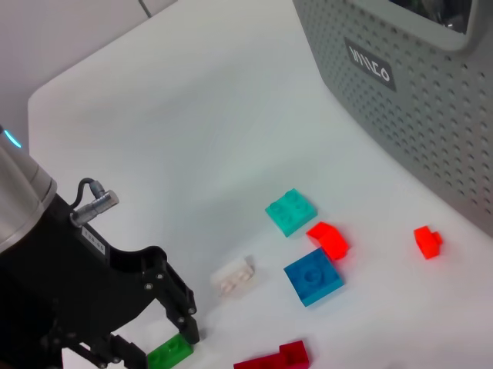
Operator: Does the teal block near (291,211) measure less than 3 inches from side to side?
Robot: yes
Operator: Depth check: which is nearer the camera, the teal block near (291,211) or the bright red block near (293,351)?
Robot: bright red block
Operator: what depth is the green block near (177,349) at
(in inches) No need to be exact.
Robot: 13
